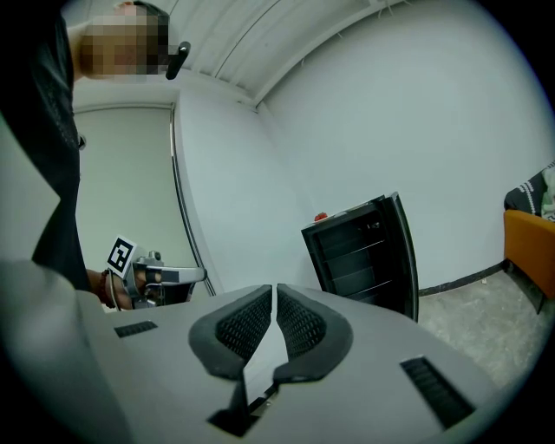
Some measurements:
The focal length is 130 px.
Relative to the camera, the point at column 327, row 179 sits at a depth of 1.159 metres.
The Euclidean distance from the point at column 363, row 173 to the point at column 258, row 107 measures 1.624 metres.
Comparing the point at column 348, row 168 and the point at column 377, row 167, the smaller distance from the camera belongs to the point at column 377, row 167.
The point at column 380, row 216 lies at a distance from the point at column 348, row 168 of about 0.710 metres.
Of the point at column 363, row 173 and the point at column 332, row 158, the one farther from the camera is the point at column 332, row 158.
In camera coordinates, the point at column 380, row 216 has a depth of 0.491 metres.
The camera sees the point at column 258, row 107 at a depth of 1.475 metres.
Measured in 3D, the distance from the point at column 332, row 158 to the point at column 327, row 179 is 0.200 metres.
